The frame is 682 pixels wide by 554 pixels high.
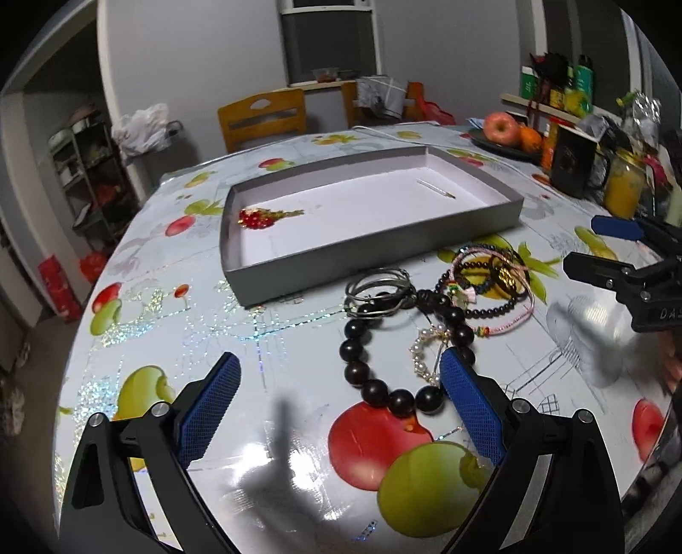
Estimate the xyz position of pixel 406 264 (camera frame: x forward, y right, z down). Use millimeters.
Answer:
(213, 55, -14)

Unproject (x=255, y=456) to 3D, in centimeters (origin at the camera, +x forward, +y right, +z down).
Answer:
(11.3, -4.6, 9.4)

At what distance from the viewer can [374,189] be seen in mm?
319

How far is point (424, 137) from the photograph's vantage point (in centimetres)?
54.1

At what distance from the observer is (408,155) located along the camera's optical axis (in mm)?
350

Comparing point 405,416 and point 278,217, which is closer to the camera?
point 405,416

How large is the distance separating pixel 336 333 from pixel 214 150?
4.484ft

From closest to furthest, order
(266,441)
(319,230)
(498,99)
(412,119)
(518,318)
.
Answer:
(266,441) → (518,318) → (319,230) → (498,99) → (412,119)

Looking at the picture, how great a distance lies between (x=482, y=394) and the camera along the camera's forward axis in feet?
0.245

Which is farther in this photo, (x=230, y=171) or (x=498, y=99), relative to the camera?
(x=498, y=99)

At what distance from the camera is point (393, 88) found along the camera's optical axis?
39.96 inches

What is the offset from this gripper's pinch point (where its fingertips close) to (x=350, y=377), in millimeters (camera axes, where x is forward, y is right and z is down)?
(6, 5, 17)

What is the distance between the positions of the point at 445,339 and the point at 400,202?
0.609ft

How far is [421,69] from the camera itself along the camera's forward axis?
43.12 inches

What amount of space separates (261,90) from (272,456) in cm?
141.6

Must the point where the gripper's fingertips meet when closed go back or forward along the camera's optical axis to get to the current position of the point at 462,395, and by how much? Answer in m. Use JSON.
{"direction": "back", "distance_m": 0.044}

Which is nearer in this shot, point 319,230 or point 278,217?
point 319,230

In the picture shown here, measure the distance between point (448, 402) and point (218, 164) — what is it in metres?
0.639

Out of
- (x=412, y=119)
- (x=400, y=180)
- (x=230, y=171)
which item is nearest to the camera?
(x=400, y=180)

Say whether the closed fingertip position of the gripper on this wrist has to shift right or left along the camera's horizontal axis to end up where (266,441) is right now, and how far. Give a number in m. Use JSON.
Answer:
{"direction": "left", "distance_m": 0.040}

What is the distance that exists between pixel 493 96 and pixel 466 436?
4.480 ft

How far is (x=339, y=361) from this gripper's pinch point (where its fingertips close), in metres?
0.028

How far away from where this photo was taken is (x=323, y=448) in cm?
11.7

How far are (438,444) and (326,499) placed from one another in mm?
63

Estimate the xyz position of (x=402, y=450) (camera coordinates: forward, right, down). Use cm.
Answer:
(11.1, 3.1, 8.6)

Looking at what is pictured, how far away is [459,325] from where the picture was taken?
0.145m

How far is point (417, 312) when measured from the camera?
177mm
